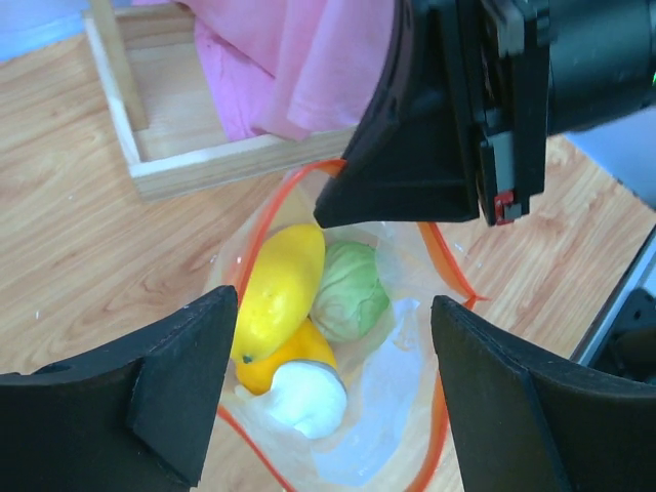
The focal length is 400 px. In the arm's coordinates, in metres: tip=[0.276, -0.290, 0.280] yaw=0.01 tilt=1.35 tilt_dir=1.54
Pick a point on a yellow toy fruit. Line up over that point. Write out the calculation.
Yellow toy fruit: at (309, 345)
Going straight down, the gripper lands at: (295, 368)
Offset right in the image ≈ 0.010 m
Offset up in the image ≈ 0.020 m
Image right, in the arm's axes = (cos(yaw), sin(yaw)) = (cos(0.01), sin(0.01)) = (1.000, 0.010)
Image up, in the arm's axes = (-sin(yaw), cos(yaw)) = (-0.010, 1.000)
Move = offset right · image right + offset up · image up = 0.010 · (1.000, 0.010) + 0.020 · (-0.010, 1.000) = (0.010, 0.020) m
Goal = tip + move = (0.276, -0.290) + (0.010, 0.020) = (0.286, -0.270) m
Length of the move = √(0.010² + 0.020²) = 0.022 m
Already lined up (within 0.02 m)? 0.022 ≥ 0.02, so no
